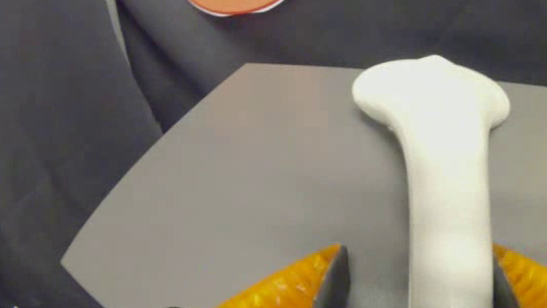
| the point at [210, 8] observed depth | 46 centimetres |
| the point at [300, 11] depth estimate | 40 centimetres |
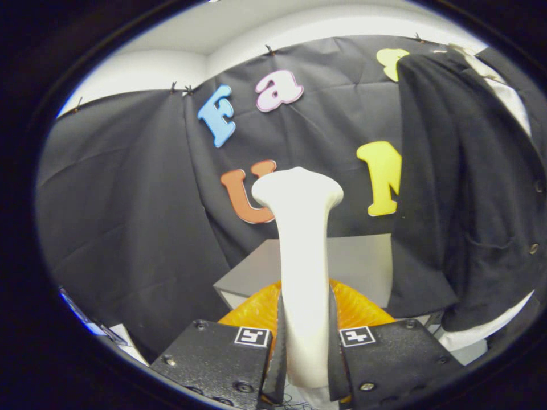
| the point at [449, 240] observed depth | 19 centimetres |
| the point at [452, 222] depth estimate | 18 centimetres |
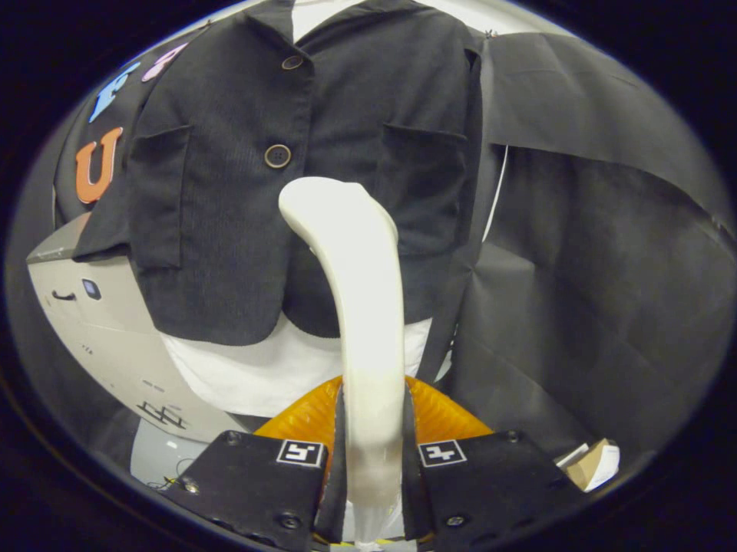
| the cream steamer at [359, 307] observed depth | 12 centimetres |
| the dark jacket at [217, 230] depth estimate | 20 centimetres |
